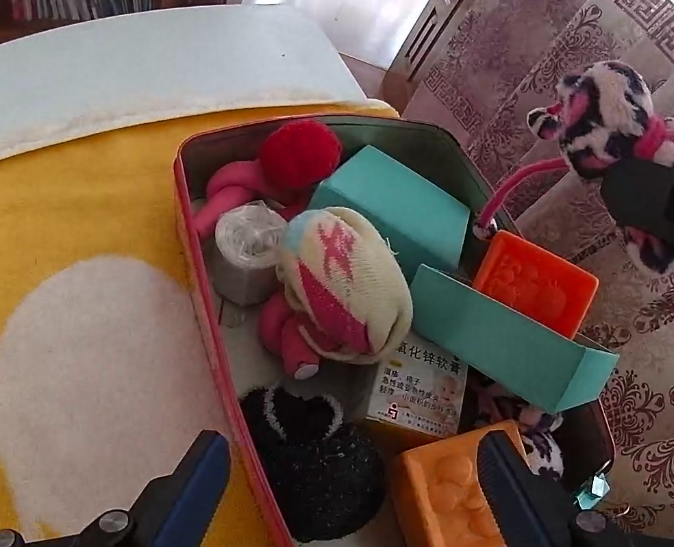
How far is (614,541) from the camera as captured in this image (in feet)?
0.180

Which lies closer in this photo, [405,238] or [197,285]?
[197,285]

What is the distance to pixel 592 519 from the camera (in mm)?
63

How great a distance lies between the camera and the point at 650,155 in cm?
8.8

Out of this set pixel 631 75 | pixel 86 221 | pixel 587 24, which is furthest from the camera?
pixel 587 24

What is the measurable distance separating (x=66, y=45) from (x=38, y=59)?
0.031 meters

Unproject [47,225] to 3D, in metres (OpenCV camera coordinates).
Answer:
(-0.176, -0.035, 0.213)

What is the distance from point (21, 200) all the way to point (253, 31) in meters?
0.280

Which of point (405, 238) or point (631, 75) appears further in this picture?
point (405, 238)

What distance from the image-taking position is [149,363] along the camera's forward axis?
0.196 meters

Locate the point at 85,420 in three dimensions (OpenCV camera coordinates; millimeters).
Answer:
(-124, 68, 171)

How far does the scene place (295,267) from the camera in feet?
0.504

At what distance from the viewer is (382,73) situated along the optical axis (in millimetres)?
1618

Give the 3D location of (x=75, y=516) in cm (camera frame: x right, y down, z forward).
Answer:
(-12.6, 10.9, 14.6)

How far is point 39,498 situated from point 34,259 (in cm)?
13.2

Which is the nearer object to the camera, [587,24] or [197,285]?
[197,285]

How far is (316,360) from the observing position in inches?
7.11

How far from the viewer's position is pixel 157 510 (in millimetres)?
73

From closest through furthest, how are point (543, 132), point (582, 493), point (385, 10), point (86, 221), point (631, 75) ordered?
point (631, 75) → point (543, 132) → point (582, 493) → point (86, 221) → point (385, 10)

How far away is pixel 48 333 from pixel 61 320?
1.0 cm

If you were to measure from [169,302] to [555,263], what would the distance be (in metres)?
0.194

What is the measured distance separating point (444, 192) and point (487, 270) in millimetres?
97

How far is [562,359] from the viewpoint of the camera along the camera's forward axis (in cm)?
13.2
